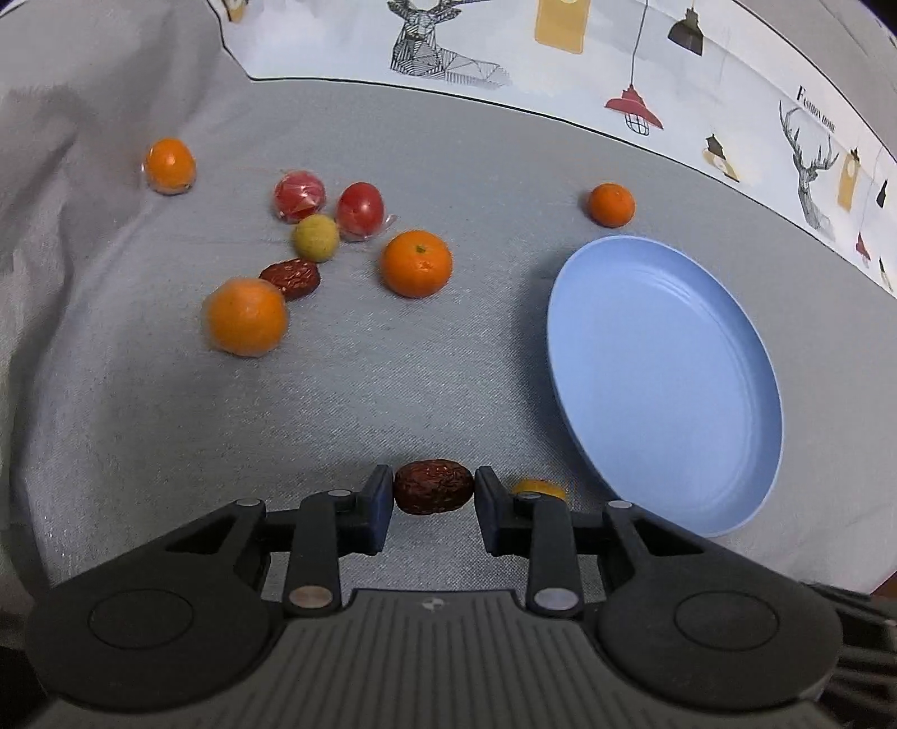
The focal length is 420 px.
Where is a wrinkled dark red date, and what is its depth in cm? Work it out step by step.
Location: (425, 487)
Edges: (430, 460), (436, 512)
Size in pixels = √((436 − 430)² + (512 − 460)²) = 52 px
Real size ≈ 1.8 cm
Distance from the camera = focal length × real size ÷ size in pixels = 420 × 1.8 ÷ 52 = 14.5 cm
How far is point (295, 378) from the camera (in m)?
0.20
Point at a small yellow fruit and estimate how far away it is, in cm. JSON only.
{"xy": [315, 236], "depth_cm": 21.3}
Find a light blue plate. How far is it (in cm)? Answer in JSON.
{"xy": [667, 391], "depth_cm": 23.8}
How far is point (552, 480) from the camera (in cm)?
20.5
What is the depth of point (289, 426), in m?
0.19
